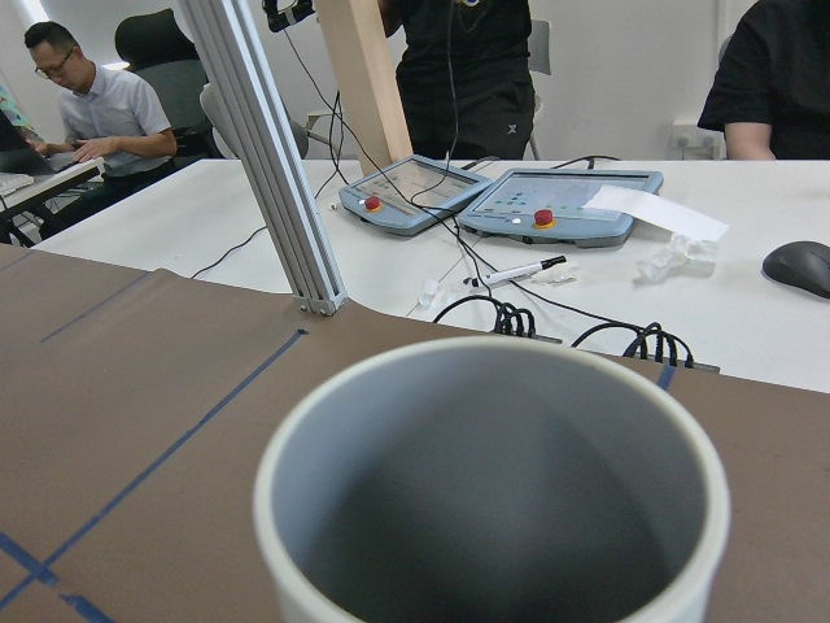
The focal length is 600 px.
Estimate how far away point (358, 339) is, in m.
0.67
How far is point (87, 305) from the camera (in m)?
0.91
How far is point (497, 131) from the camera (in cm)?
147.4
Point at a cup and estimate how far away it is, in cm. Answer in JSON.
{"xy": [464, 479], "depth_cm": 15.3}
